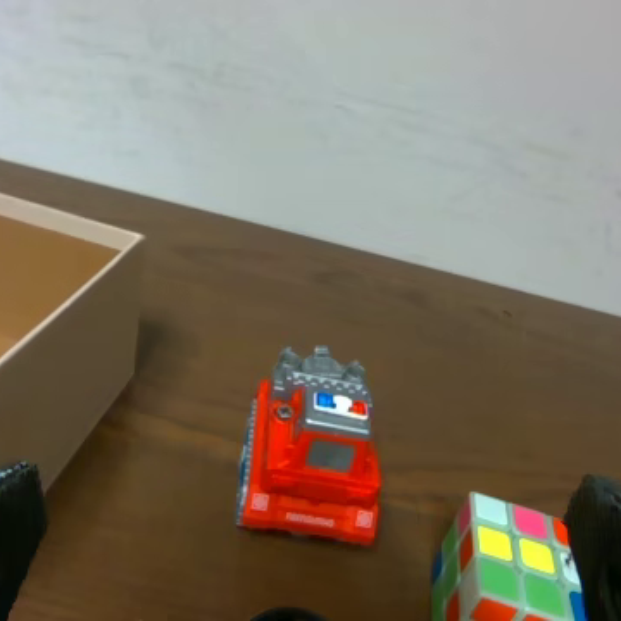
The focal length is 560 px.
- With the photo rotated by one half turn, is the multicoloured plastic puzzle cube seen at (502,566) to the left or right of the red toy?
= left
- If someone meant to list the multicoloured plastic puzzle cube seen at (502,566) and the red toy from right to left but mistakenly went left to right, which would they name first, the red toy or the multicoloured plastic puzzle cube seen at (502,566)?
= the red toy
